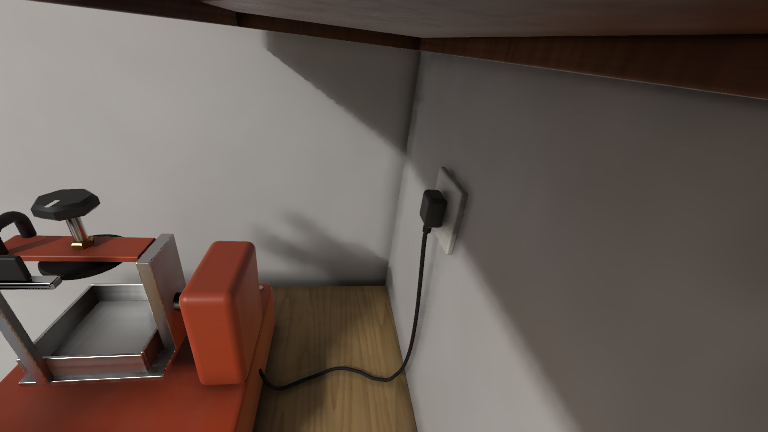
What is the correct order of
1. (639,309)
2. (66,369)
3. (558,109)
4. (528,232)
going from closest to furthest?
1. (639,309)
2. (558,109)
3. (528,232)
4. (66,369)

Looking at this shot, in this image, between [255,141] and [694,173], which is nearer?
[694,173]

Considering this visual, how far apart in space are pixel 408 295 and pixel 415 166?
0.236 meters

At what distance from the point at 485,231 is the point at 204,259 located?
0.340m

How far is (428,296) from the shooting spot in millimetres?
461

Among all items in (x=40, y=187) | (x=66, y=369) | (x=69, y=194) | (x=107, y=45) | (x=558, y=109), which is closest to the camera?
(x=558, y=109)

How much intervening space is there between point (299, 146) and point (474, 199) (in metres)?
0.392

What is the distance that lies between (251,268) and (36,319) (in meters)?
0.697

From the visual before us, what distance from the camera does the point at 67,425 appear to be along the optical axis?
35.6cm

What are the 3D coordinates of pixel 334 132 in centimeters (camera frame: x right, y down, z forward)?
(-9.4, -15.9, 59.4)

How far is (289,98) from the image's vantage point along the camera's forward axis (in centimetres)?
55.4

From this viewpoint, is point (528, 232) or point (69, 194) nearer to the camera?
point (528, 232)

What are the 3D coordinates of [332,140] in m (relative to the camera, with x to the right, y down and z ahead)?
(-0.099, -0.146, 0.601)

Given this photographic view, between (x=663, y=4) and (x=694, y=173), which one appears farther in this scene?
(x=694, y=173)

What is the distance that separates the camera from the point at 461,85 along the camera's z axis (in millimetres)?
370

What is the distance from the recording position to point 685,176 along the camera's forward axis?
0.133 meters

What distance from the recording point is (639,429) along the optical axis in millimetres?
149

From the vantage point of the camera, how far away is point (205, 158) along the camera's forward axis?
23.04 inches

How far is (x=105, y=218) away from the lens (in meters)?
0.616

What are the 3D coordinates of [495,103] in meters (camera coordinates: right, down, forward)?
(0.104, -0.105, 0.291)

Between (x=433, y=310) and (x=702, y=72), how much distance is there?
0.378 meters

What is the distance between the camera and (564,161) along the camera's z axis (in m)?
0.202

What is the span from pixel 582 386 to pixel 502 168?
17.0 centimetres
